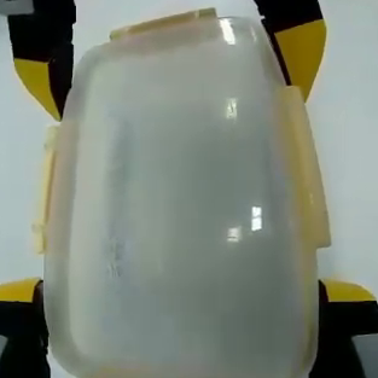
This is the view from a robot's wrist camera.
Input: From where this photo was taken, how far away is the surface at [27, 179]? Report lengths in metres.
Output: 0.204 metres
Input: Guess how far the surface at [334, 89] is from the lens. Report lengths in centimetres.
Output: 16.1 centimetres
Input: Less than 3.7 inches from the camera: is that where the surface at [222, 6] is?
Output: no
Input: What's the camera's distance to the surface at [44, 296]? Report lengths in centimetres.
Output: 8.6 centimetres
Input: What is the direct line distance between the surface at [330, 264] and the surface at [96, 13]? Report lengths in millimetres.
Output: 358 millimetres
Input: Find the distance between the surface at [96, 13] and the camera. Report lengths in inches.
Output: 10.0 inches
